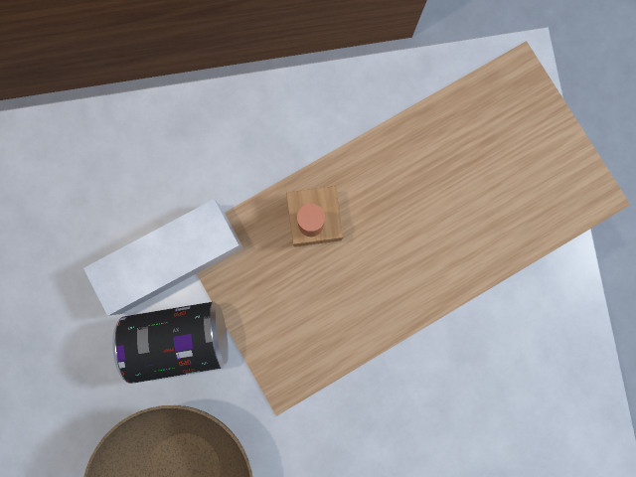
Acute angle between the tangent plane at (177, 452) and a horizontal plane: 0°
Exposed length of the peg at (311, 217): 59 mm
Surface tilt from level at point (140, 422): 61°
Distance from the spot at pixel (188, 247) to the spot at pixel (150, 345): 113 mm
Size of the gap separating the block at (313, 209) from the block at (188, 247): 60 mm
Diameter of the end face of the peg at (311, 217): 29 mm
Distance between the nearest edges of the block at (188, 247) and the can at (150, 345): 8 mm
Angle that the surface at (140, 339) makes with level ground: 16°
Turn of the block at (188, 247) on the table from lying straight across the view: 29°
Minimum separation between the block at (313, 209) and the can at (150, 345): 108 mm
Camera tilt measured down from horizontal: 85°
